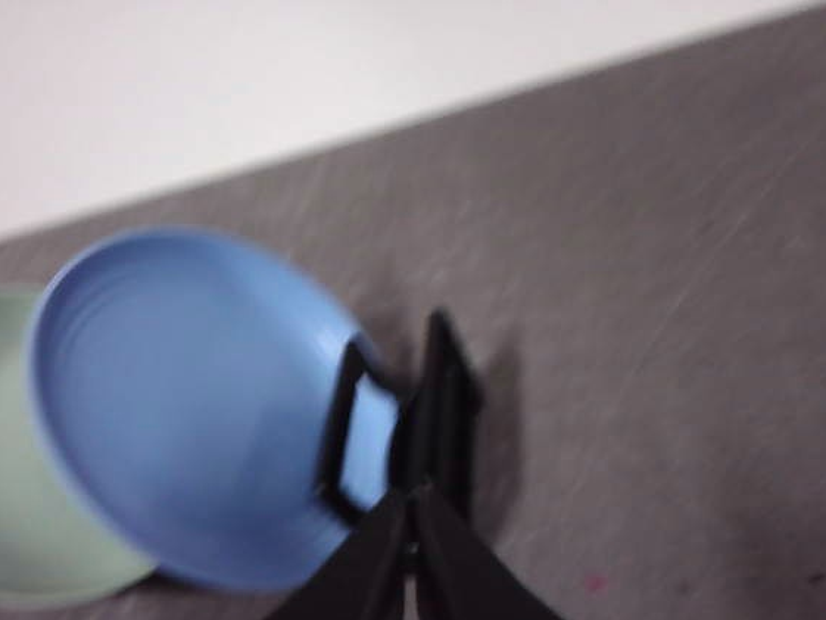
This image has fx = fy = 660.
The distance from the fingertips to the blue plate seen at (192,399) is 10 in.
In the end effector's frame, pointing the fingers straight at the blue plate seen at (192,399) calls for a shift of 4 in to the left and 3 in down.
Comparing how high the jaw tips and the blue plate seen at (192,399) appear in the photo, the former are lower.
